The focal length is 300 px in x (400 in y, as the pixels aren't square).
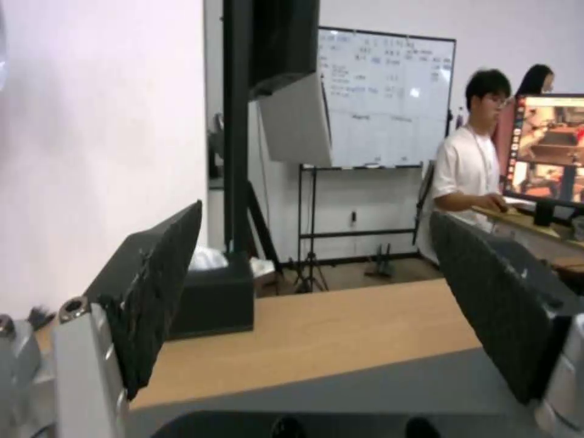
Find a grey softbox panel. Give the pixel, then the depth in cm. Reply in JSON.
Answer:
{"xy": [292, 122], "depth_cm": 182.1}

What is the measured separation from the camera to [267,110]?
6.269ft

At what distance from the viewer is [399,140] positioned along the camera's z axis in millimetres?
3103

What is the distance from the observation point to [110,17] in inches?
23.07

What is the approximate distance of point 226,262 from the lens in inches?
26.05

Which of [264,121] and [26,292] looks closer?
[26,292]

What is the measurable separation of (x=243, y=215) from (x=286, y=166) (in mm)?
2241

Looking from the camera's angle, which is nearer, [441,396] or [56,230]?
[441,396]

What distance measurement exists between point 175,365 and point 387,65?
295.2 cm

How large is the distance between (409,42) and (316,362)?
3005mm

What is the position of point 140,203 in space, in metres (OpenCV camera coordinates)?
(-0.338, -0.031, 0.664)

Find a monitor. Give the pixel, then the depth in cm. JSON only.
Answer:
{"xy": [550, 149], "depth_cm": 129.4}

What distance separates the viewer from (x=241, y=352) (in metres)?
0.573

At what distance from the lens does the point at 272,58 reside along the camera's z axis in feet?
2.251

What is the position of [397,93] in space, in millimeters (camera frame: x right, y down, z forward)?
(1080, -970, 2987)

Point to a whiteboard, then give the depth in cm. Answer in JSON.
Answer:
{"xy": [383, 98], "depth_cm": 296.5}

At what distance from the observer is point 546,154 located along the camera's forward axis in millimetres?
1300

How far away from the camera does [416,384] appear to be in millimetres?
516

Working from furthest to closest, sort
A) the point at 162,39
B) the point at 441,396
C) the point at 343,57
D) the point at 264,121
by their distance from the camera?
the point at 343,57 → the point at 264,121 → the point at 162,39 → the point at 441,396

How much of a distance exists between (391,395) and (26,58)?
82.6cm
